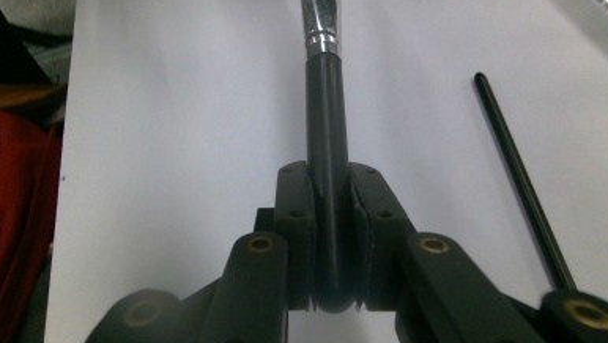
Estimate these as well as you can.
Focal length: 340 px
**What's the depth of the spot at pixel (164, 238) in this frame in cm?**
15 cm

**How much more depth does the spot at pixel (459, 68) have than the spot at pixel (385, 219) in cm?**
11 cm

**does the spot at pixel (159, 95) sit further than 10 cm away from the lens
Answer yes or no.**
Yes

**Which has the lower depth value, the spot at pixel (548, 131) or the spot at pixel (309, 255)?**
The spot at pixel (309, 255)

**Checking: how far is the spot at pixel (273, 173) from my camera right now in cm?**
16 cm

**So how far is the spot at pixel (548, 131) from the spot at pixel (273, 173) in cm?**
13 cm

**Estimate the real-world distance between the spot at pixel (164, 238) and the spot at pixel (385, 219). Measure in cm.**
12 cm

